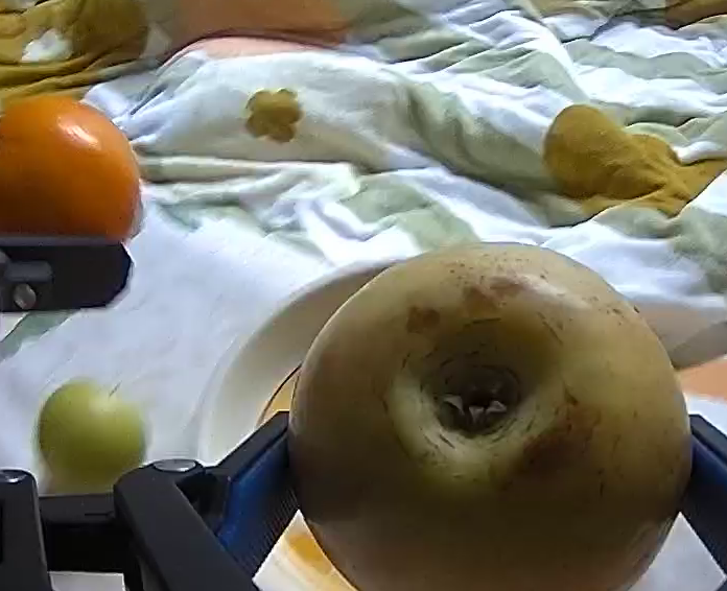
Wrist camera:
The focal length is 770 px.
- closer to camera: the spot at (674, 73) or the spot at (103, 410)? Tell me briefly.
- The spot at (103, 410) is closer to the camera.
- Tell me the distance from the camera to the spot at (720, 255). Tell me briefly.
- The camera is 56.6 cm from the spot at (720, 255).
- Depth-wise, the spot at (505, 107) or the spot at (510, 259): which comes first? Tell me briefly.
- the spot at (510, 259)
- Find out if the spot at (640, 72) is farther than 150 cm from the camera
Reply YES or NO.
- NO.
